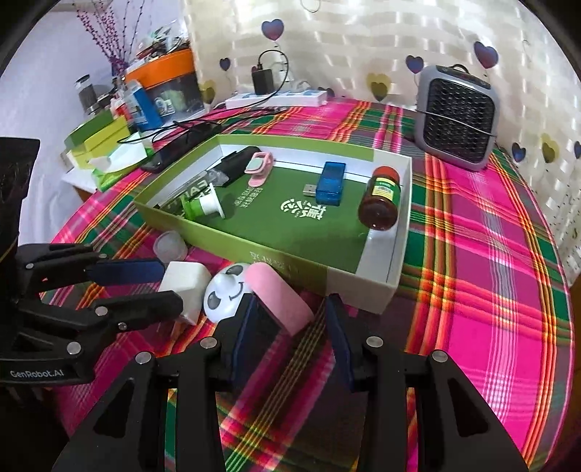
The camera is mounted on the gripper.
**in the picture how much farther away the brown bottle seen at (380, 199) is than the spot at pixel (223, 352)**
7.4 cm

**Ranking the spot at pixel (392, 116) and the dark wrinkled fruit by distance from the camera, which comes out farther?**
not in view

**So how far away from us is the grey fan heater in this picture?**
18.0 cm

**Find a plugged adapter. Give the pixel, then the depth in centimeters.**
(263, 82), 42.9 cm

